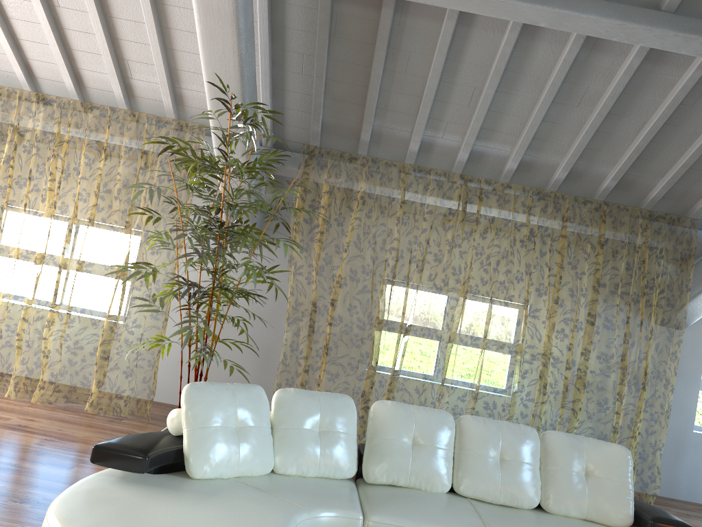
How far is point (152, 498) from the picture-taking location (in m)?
2.40

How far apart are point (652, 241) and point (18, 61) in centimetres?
956

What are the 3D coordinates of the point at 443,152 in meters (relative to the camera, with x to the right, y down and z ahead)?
(0.80, -0.96, 5.27)

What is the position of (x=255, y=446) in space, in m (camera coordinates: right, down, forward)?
(-0.46, 0.87, 2.91)

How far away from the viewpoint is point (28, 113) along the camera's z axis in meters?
12.9

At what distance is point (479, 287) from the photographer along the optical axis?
10.8 meters

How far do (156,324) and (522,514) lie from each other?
10.3 m

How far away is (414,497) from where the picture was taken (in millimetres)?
2995

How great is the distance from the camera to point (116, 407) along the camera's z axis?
1140 centimetres

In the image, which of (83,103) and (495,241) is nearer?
(495,241)

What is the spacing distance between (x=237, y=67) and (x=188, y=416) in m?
2.36

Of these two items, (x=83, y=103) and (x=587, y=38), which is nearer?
(x=587, y=38)

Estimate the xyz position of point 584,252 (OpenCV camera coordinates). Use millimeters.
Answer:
(4091, -186, 10654)

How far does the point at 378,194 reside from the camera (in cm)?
1160

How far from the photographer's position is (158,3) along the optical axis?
174 inches

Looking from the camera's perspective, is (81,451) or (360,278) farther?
(360,278)

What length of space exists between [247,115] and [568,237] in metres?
8.07

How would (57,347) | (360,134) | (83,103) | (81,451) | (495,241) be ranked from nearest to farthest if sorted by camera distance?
(81,451) → (360,134) → (495,241) → (57,347) → (83,103)

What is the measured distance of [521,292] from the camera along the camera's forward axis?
1068cm

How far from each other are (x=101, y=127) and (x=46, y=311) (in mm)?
3959

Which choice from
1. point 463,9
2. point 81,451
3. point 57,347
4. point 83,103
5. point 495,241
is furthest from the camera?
point 83,103

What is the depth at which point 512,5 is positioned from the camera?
12.1 feet

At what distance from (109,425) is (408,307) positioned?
6830 millimetres
